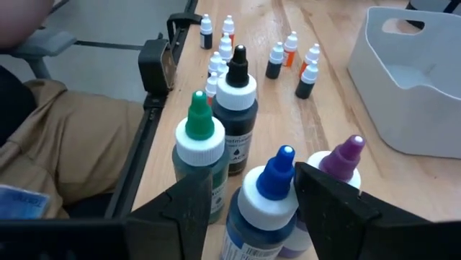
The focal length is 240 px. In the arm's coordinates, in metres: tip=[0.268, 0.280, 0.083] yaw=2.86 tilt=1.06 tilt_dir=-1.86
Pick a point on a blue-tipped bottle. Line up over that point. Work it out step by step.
Blue-tipped bottle: at (261, 217)
Where the gripper would land: (254, 172)
Error right in the image ≈ 0.003 m
Error up in the image ≈ -0.020 m
Image right, in the arm's axes = (cos(yaw), sin(yaw)) = (cos(2.86), sin(2.86)) = (-0.961, 0.278)
Image up, in the arm's axes = (-sin(yaw), cos(yaw)) = (-0.278, -0.961)
Move = error right · image right + error up · image up = 0.003 · (-0.961, 0.278) + (-0.020) · (-0.278, -0.961) = (0.003, 0.020) m
New position = tip + move = (0.268, 0.280) + (0.003, 0.020) = (0.271, 0.300) m
Distance to move = √(0.003² + 0.020²) = 0.02022 m
Lined up before moving (within 0.02 m)? 0.02022 ≥ 0.02, so no
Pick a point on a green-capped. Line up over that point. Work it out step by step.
Green-capped: at (199, 125)
Where the gripper would land: (254, 172)
Error right in the image ≈ -0.027 m
Error up in the image ≈ 0.021 m
Image right, in the arm's axes = (cos(yaw), sin(yaw)) = (cos(2.86), sin(2.86)) = (-0.961, 0.278)
Image up, in the arm's axes = (-sin(yaw), cos(yaw)) = (-0.278, -0.961)
Move = error right · image right + error up · image up = -0.027 · (-0.961, 0.278) + 0.021 · (-0.278, -0.961) = (0.020, -0.028) m
New position = tip + move = (0.268, 0.280) + (0.020, -0.028) = (0.288, 0.252) m
Distance to move = √(0.020² + (-0.028)²) = 0.034 m
Lined up before moving (within 0.02 m)? 0.034 ≥ 0.02, so no
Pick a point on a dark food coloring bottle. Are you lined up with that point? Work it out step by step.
Dark food coloring bottle: at (234, 105)
Where the gripper would land: (254, 172)
Error right in the image ≈ -0.008 m
Error up in the image ≈ 0.058 m
Image right, in the arm's axes = (cos(yaw), sin(yaw)) = (cos(2.86), sin(2.86)) = (-0.961, 0.278)
Image up, in the arm's axes = (-sin(yaw), cos(yaw)) = (-0.278, -0.961)
Move = error right · image right + error up · image up = -0.008 · (-0.961, 0.278) + 0.058 · (-0.278, -0.961) = (-0.008, -0.058) m
New position = tip + move = (0.268, 0.280) + (-0.008, -0.058) = (0.260, 0.222) m
Distance to move = √((-0.008)² + (-0.058)²) = 0.059 m
Lined up (within 0.02 m)? 0.059 ≥ 0.02, so no
